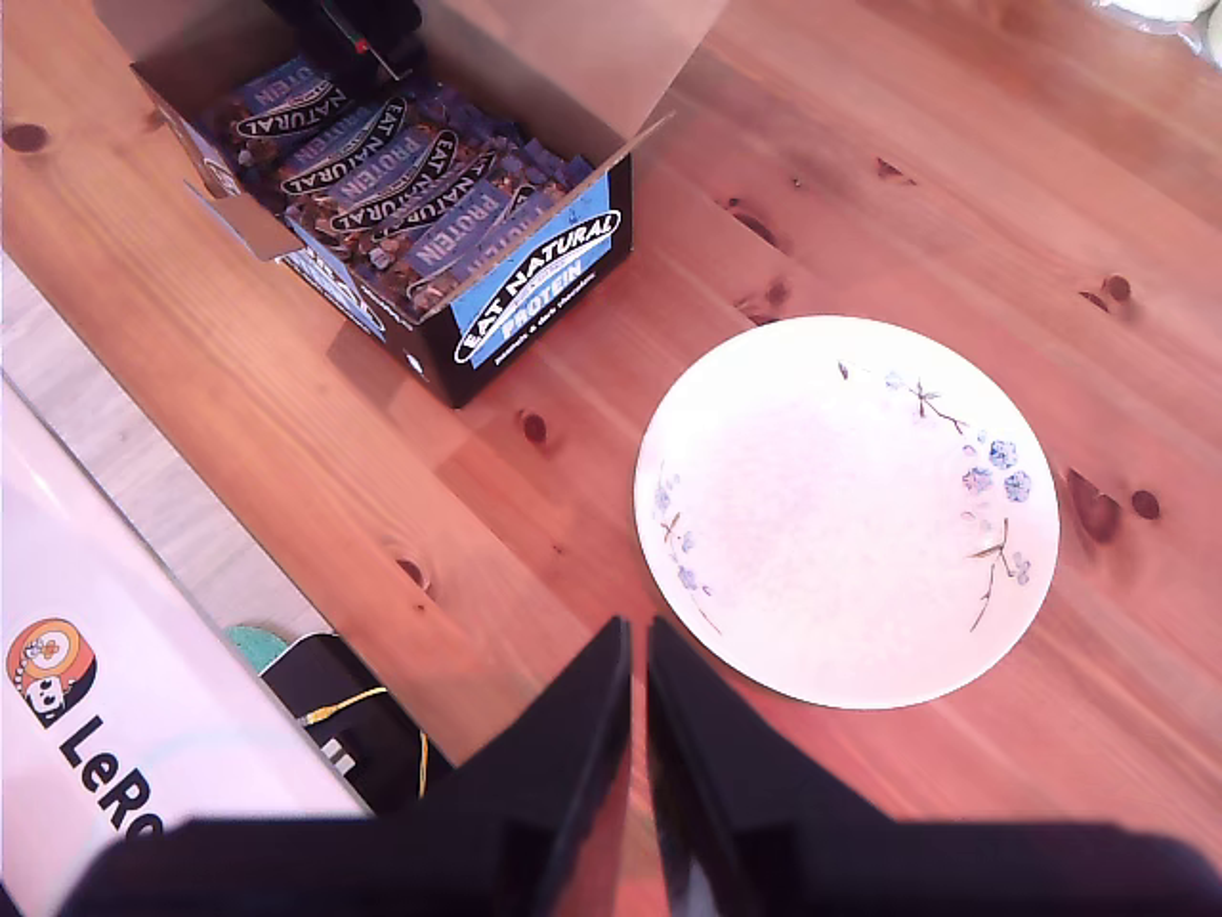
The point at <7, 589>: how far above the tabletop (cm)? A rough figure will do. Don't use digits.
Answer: Two centimetres.
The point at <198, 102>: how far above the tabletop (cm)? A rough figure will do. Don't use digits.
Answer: Five centimetres.
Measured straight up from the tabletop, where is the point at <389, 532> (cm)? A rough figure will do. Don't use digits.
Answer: Zero centimetres.
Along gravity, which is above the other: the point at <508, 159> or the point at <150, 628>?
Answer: The point at <508, 159>.
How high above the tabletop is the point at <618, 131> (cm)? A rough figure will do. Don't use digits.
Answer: Nine centimetres.
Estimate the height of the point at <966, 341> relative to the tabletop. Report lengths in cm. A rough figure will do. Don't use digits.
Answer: Zero centimetres.
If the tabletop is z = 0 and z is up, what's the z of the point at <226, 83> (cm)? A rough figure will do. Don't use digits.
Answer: Five centimetres.
